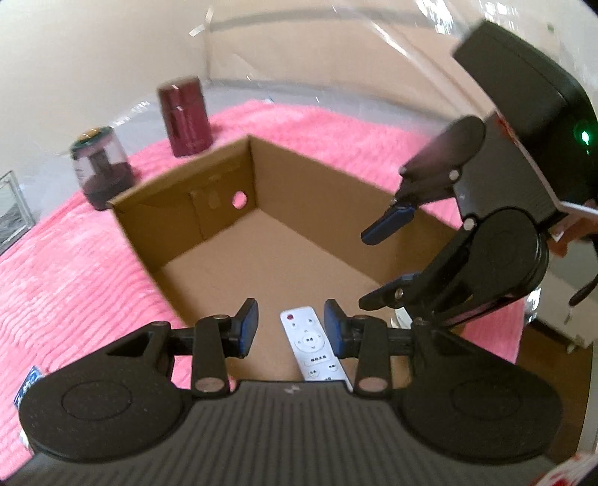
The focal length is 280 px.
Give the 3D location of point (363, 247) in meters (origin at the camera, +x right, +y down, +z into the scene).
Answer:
(0.084, 0.013, 0.323)

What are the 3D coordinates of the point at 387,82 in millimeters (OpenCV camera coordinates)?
(331, -529, 816)

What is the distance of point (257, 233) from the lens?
1.337 feet

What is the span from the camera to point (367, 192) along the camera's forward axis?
275 mm

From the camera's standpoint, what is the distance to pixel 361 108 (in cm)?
82.1

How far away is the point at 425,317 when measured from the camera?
14.1cm

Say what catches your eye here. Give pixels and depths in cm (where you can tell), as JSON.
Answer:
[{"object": "dark red canister", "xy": [185, 116], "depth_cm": 57.9}, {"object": "white plug adapter", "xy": [402, 320]}, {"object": "pink blanket", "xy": [67, 269], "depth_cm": 36.3}, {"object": "dark lid", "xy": [92, 138], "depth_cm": 42.1}, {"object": "white remote control", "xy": [312, 346], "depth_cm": 26.8}]

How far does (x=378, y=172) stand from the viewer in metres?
0.517

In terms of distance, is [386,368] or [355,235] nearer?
[386,368]

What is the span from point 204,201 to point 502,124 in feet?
1.119

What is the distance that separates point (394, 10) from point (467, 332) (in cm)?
94.8

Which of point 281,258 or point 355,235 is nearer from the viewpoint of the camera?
point 355,235

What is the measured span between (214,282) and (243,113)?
63.4 centimetres

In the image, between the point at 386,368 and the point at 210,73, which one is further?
the point at 210,73

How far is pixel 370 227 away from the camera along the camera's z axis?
0.747 feet

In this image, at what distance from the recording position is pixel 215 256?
37.5 centimetres

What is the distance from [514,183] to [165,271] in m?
0.385

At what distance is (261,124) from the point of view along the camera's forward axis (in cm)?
71.9
